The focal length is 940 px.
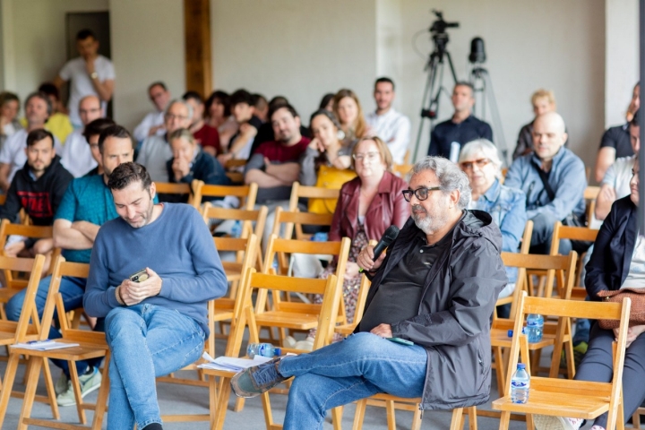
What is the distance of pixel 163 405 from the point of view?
4.40 m

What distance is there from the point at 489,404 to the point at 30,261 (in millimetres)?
2225

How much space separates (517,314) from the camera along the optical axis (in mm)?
3312

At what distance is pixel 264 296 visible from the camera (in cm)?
434

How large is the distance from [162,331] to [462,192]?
128cm

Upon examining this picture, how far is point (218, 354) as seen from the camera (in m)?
5.42

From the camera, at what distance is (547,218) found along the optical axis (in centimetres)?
512

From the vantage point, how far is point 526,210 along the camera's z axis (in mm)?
5336

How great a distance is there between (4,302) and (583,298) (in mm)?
3025

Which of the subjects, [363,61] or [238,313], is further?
[363,61]

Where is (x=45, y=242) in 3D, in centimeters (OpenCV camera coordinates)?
(-158, 16, 535)

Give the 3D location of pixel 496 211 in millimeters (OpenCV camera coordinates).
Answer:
(884, -16, 4766)

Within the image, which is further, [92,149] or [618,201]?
[92,149]

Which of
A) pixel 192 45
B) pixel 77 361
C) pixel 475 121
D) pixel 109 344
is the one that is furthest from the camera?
pixel 192 45

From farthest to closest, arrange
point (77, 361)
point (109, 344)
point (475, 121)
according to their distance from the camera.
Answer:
point (475, 121), point (77, 361), point (109, 344)

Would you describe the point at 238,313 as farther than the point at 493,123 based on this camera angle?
No

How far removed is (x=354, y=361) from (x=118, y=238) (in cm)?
131

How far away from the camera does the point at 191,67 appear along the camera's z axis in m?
9.46

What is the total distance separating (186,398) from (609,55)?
476 cm

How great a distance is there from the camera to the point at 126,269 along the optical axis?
391 cm

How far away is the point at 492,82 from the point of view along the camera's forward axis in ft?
28.2

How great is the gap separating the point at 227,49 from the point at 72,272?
18.1ft

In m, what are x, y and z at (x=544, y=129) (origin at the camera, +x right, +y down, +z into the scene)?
(1.26, -0.49, 5.33)
